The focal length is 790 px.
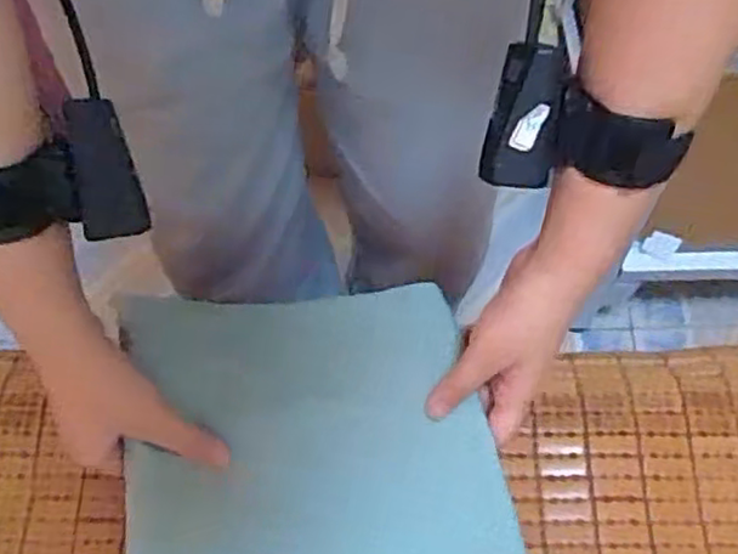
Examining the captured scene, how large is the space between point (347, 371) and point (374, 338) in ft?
0.097

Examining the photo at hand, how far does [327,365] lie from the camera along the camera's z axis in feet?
1.642

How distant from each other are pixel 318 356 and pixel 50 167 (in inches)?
7.88

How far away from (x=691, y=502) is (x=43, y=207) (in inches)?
16.28

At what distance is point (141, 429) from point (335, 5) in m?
0.269

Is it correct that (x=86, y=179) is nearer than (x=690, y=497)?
Yes

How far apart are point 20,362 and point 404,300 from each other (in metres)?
0.271

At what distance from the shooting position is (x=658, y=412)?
0.516 m

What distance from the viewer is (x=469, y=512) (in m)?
0.462

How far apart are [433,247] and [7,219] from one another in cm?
34.2

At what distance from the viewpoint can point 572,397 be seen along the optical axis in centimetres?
52.0

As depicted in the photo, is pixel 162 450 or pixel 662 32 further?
pixel 162 450

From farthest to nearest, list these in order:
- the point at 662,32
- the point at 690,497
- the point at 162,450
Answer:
the point at 690,497 → the point at 162,450 → the point at 662,32

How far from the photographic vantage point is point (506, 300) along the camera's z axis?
45.4 cm

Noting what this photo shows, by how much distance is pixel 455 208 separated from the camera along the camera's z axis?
60.2cm

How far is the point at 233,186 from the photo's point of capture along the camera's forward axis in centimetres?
58.2

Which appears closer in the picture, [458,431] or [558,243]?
[558,243]

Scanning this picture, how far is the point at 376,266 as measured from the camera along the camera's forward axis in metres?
0.817

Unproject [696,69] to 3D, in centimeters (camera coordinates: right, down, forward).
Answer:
(14.6, -9.2, 36.9)

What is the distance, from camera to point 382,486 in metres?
0.472

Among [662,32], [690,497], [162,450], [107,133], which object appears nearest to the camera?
[662,32]

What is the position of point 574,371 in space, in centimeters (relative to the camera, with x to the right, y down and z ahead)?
(13.7, 6.4, 53.4)

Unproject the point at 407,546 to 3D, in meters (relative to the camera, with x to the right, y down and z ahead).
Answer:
(0.022, 0.158, 0.458)
